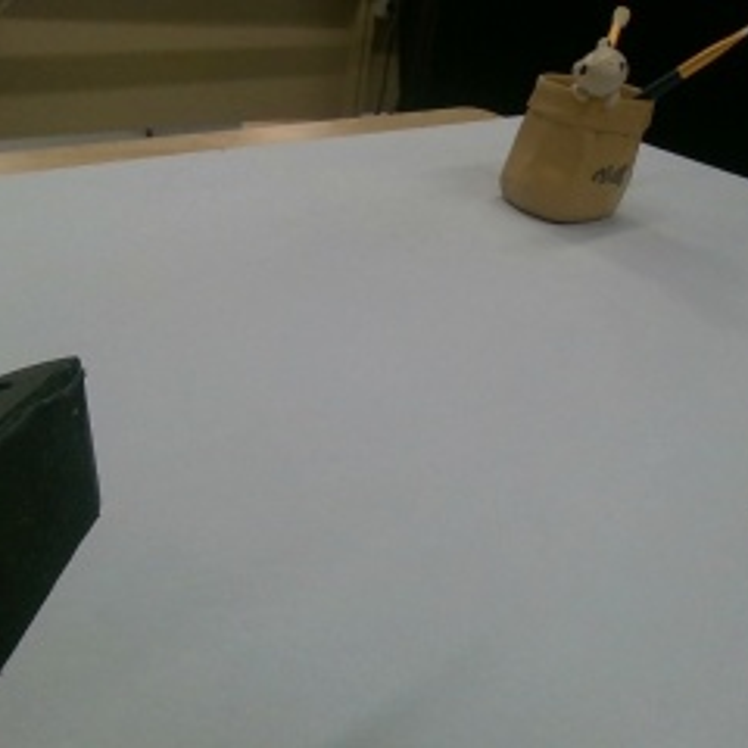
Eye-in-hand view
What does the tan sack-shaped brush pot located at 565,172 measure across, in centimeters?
roughly 7.7 cm
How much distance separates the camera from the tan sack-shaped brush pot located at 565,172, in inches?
The tan sack-shaped brush pot located at 565,172 sits about 16.2 in away.
